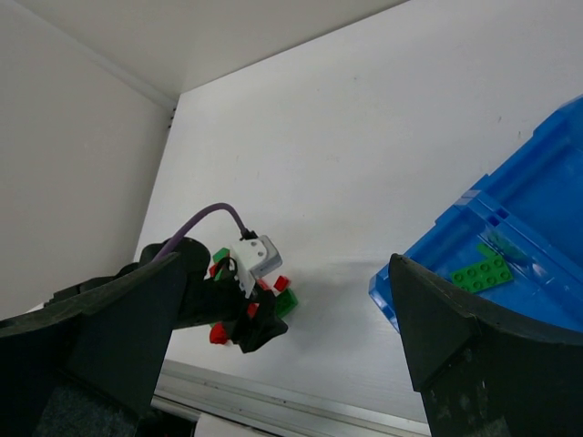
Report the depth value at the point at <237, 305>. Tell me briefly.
That's 458 millimeters.
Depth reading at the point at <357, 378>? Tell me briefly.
The depth is 483 millimeters.
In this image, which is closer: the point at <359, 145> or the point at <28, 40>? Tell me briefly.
The point at <359, 145> is nearer the lens.
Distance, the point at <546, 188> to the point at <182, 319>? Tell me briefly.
Somewhere around 462 millimeters.
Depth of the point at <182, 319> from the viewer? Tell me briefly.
The depth is 412 millimeters.
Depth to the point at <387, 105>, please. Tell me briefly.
Somewhere near 607 millimeters.
